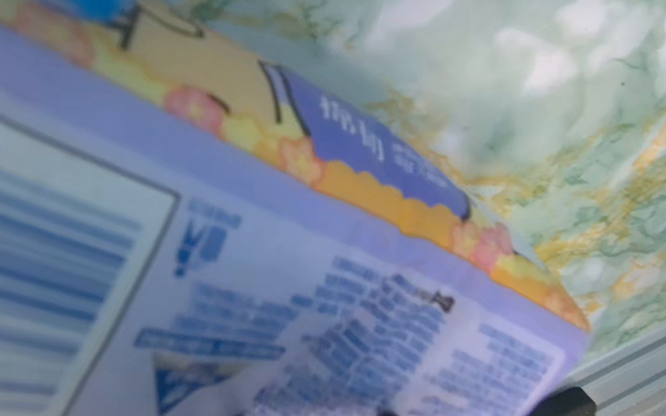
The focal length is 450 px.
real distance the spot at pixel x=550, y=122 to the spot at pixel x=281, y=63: 9.4 cm
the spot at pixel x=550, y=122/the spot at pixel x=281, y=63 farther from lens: the spot at pixel x=550, y=122
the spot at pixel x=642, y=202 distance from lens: 19.2 cm
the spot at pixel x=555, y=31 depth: 13.7 cm
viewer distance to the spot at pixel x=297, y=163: 7.0 cm
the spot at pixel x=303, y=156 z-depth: 7.1 cm
